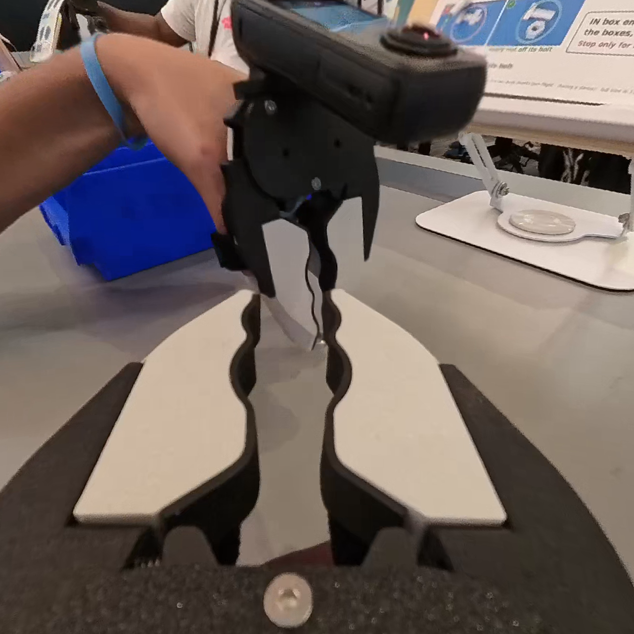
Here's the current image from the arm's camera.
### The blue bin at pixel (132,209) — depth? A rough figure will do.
14 inches

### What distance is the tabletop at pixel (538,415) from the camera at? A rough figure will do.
9 inches

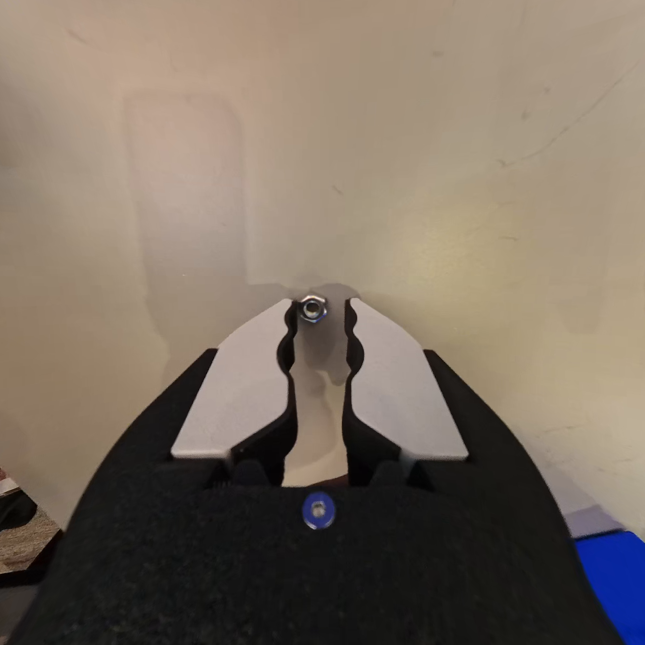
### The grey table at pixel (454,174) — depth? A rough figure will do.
5 inches

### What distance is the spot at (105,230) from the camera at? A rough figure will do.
5 inches

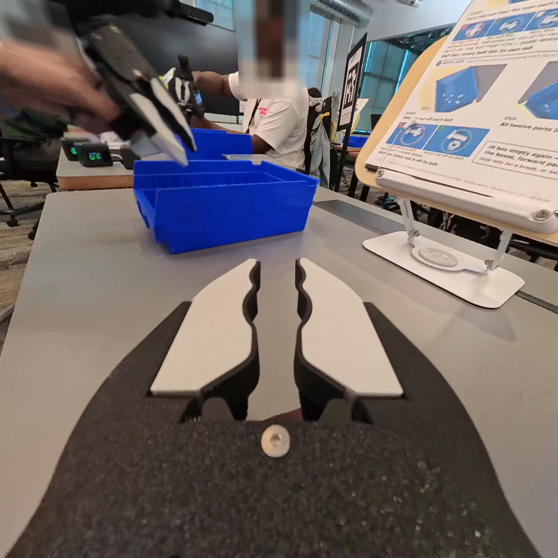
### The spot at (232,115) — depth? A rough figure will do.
146 inches

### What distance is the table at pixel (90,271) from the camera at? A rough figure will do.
12 inches

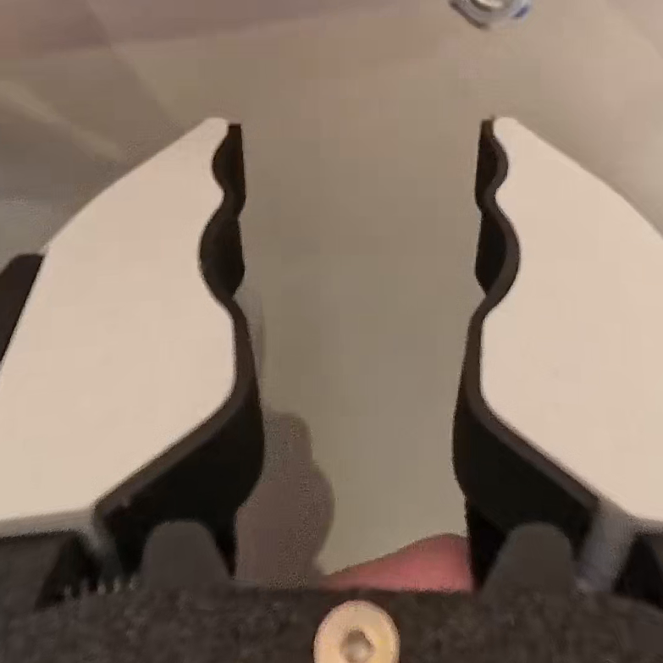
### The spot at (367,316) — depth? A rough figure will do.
8 inches

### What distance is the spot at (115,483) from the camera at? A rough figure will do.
3 inches

